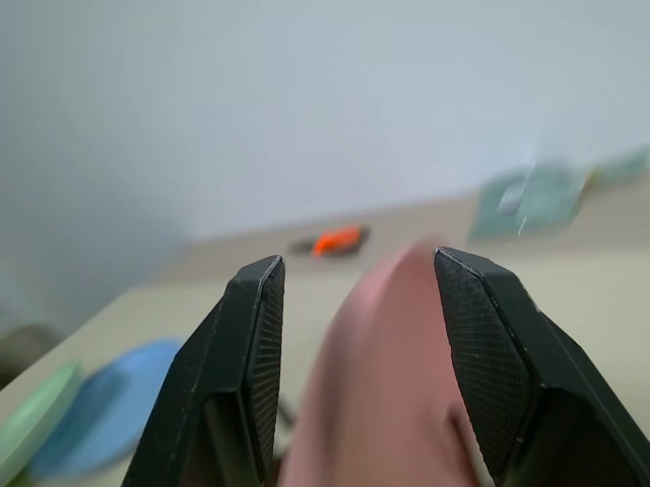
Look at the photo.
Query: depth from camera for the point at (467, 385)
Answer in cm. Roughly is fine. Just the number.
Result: 8
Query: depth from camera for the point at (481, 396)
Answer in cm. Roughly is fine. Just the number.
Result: 7
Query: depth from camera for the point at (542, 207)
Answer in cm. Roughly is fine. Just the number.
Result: 47
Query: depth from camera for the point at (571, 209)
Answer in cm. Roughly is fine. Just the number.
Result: 46
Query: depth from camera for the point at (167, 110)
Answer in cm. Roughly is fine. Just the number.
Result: 80
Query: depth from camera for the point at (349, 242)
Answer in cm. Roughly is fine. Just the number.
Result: 62
